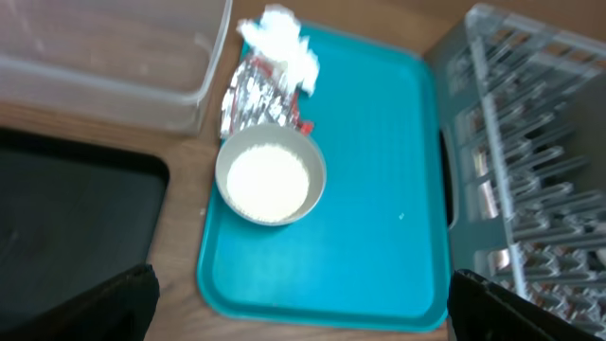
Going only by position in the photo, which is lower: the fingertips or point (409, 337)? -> point (409, 337)
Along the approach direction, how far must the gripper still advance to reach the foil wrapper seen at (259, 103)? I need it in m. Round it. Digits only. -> 0.30
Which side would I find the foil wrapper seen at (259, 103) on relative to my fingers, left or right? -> left
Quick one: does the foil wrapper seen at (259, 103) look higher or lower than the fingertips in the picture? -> higher
